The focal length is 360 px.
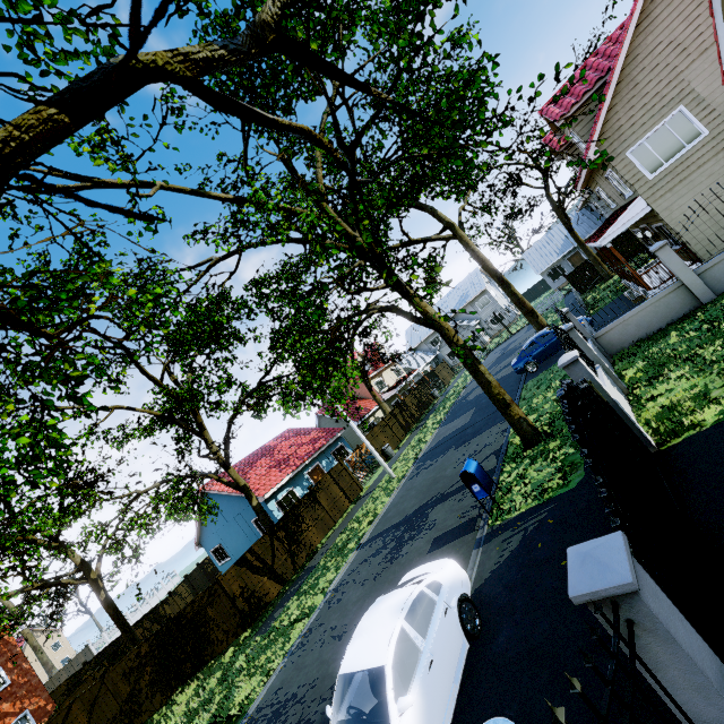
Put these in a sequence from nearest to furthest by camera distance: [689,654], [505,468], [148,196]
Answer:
[689,654]
[148,196]
[505,468]

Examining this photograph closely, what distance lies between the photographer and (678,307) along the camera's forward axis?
38.7ft

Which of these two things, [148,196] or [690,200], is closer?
[148,196]

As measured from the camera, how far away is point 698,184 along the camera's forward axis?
43.4 feet

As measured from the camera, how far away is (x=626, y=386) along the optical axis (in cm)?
1037

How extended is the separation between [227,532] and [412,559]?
20.9m

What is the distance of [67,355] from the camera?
154 inches

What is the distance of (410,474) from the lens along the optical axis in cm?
1962

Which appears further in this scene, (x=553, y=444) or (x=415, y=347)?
(x=415, y=347)

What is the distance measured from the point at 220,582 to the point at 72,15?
57.8 feet

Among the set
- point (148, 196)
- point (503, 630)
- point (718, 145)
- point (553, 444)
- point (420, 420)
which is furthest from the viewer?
point (420, 420)

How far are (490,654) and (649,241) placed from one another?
2150cm

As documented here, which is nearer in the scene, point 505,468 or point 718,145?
point 505,468

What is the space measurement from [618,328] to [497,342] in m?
33.2

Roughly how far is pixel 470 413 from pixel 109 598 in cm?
2125

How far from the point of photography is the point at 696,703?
2.34 m

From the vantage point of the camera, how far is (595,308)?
22.1 metres

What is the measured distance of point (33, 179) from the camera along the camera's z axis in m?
0.66

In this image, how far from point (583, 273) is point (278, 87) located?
29186 mm

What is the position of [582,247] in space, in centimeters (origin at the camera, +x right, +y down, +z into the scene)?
(1689, -881, 2778)

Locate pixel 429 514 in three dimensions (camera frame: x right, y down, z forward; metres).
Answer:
(2.40, 5.41, 12.88)

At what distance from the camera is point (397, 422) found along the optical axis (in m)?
30.9

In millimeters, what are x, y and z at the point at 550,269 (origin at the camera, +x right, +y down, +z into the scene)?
(23902, -11700, 45938)
